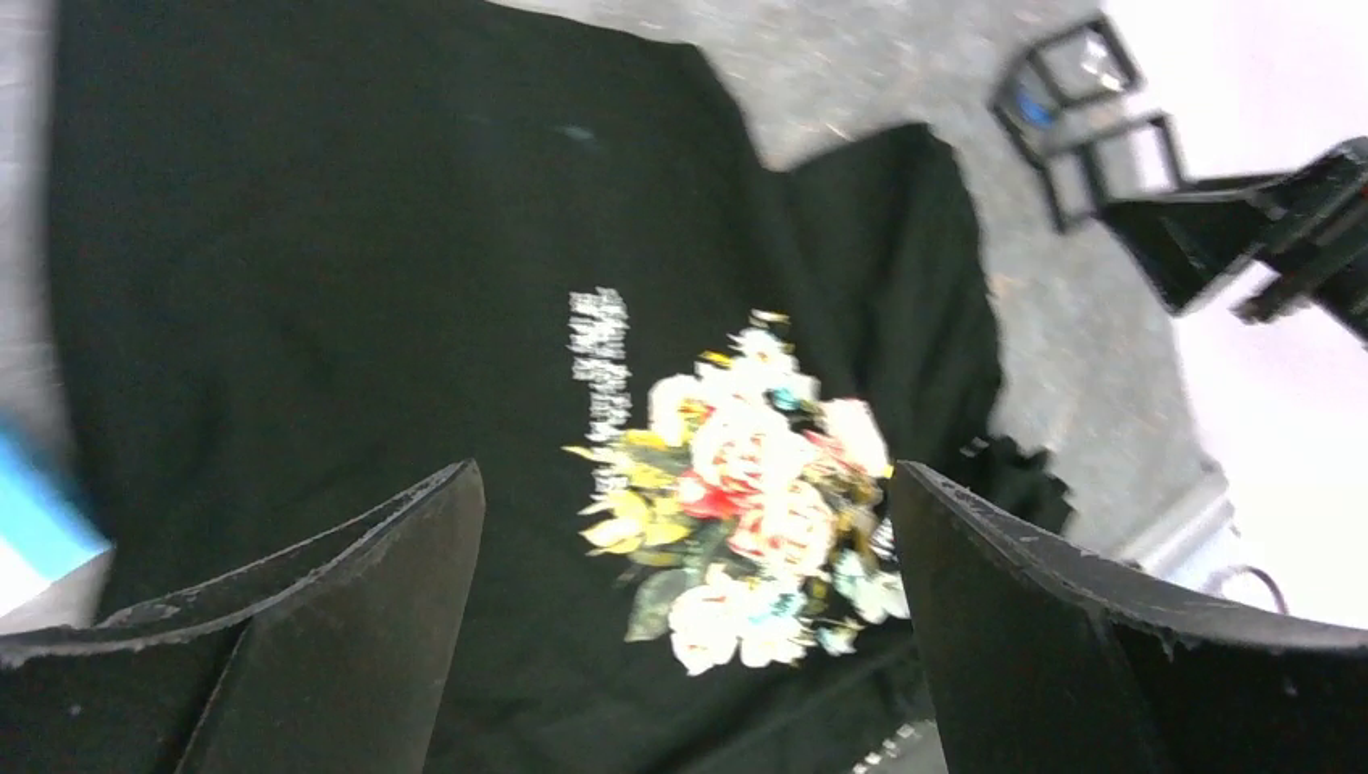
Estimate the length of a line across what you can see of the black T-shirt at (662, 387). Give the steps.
True size ≈ 53.9 cm
Edge pixels: (66, 387), (997, 387)
Size in pixels = 997 - 66 = 931 px
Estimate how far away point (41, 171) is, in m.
0.26
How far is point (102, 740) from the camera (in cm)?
5.5
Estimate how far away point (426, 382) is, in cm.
33.2
